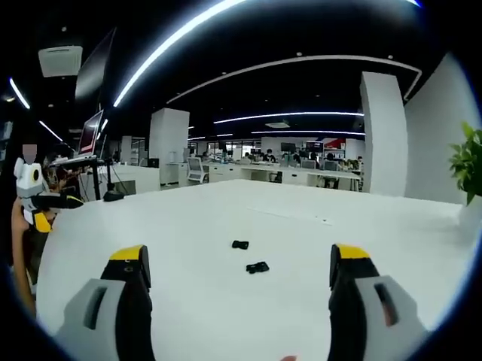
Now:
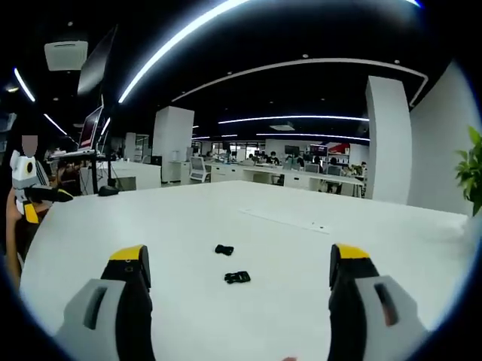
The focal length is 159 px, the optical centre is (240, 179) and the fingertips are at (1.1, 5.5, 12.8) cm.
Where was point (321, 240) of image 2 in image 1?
[325, 231]
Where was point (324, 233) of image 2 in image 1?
[327, 225]
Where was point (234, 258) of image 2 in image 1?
[247, 252]
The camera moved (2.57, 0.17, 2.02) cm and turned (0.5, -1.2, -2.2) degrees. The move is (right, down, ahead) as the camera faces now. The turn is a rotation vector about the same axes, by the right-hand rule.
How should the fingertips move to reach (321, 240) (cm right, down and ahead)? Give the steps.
Match in image 1: (325, 231)
Lens distortion: too large to triangulate
Estimated depth ≈ 28.3 cm
Right of the camera ≈ 17.0 cm
Down from the camera ≈ 12.9 cm
Offset = (right, down, depth) − fingertips = (17.0, 12.9, 28.3) − (1.1, 5.5, 12.8) = (15.9, 7.4, 15.5) cm
Between the fingers? no
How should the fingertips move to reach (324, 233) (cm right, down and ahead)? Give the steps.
Match in image 1: (327, 225)
Lens distortion: too large to triangulate
Estimated depth ≈ 31.3 cm
Right of the camera ≈ 19.3 cm
Down from the camera ≈ 12.6 cm
Offset = (right, down, depth) − fingertips = (19.3, 12.6, 31.3) − (1.1, 5.5, 12.8) = (18.2, 7.1, 18.5) cm
Between the fingers? no
